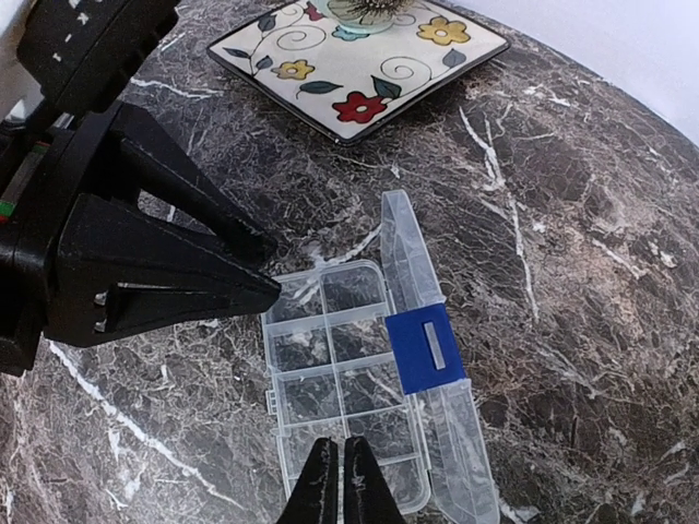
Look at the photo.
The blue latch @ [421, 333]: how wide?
19 mm
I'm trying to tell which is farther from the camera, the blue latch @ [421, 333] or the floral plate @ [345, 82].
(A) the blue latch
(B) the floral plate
B
